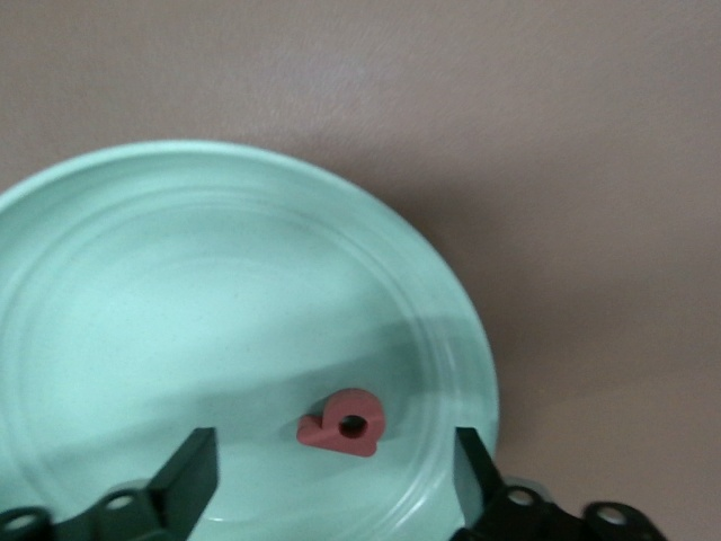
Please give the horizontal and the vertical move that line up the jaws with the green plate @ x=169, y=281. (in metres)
0.059 left, 0.061 up
